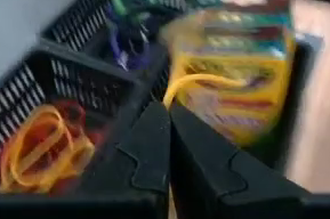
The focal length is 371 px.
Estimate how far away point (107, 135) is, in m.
0.263
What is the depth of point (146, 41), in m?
0.373
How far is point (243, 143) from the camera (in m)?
0.288
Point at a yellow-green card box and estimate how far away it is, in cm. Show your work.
Pixel: (235, 67)
Endpoints: (169, 71), (291, 67)
Span in pixels = sqrt((291 - 169)^2 + (71 - 67)^2) = 122 px
Actual span ≈ 8.0 cm
Depth = focal length * actual span / span in pixels = 371 * 8.0 / 122 = 24.3 cm
